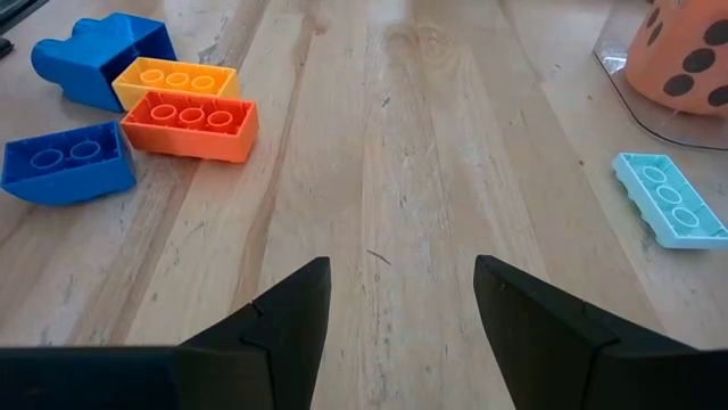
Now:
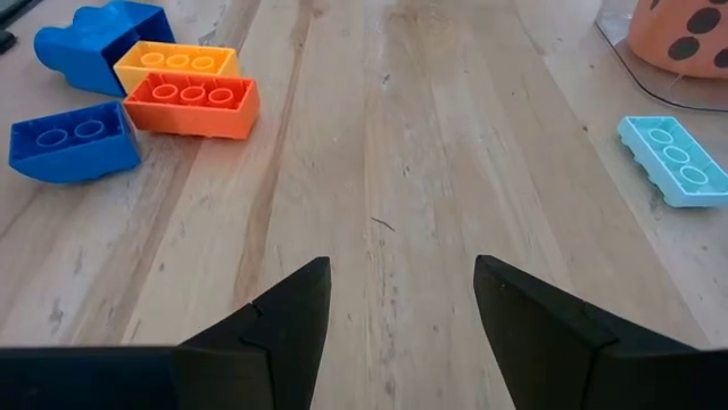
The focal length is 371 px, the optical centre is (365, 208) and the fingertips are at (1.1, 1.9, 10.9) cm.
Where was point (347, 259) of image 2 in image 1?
[342, 293]
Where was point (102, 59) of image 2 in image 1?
[101, 76]
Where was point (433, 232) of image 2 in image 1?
[429, 268]
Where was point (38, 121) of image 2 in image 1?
[33, 140]
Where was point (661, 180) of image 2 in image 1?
[653, 220]
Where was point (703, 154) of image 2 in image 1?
[695, 195]
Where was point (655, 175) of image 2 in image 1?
[648, 214]
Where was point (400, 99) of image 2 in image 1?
[400, 124]
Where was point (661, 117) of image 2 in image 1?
[655, 155]
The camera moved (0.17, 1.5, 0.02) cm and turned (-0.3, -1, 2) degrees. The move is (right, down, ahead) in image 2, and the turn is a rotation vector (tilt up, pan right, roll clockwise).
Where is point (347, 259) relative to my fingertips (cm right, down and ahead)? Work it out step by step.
Same point in image 1: (342, 293)
Lens distortion: small
Without the rotation = (342, 293) rotated by (0.3, 1, -2) degrees = (351, 292)
Parallax in y = 292 - 259 = 33 px
Pixels from centre = 292 - 208 = 84 px
Depth = (focal length * move down - pixels from centre * move ahead) / parallax = (371 * 1.5 - 84 * 0.02) / 33 = (556.5 - 1.68) / 33 = 554.82 / 33 = 16.8 cm
Right of the camera = (x - centre x) * depth / focal length = (347 - 365) * 16.8 / 371 = -0.8 cm
Down from the camera = (y - centre y) * depth / focal length = (259 - 208) * 16.8 / 371 = 2.3 cm
From the fingertips = (right, down, depth) - fingertips = (-0.8, 2.3, 16.8) - (1.1, 1.9, 10.9) = (-1.9, 0.4, 5.9) cm
Between the fingers? no
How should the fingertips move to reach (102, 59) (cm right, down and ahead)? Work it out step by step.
Same point in image 1: (101, 76)
Lens distortion: small
Without the rotation = (101, 76) rotated by (0.3, 1, -2) degrees = (106, 85)
Parallax in y = 85 - 59 = 26 px
Pixels from centre = 85 - 208 = -123 px
Depth = (focal length * move down - pixels from centre * move ahead) / parallax = (371 * 1.5 - (-123) * 0.02) / 26 = (556.5 - (-2.46)) / 26 = 558.96 / 26 = 21.5 cm
Right of the camera ≈ -15.5 cm
Down from the camera ≈ -8.8 cm
From the fingertips = (right, down, depth) - fingertips = (-15.5, -8.8, 21.5) - (1.1, 1.9, 10.9) = (-16.6, -10.7, 10.6) cm
Between the fingers? no
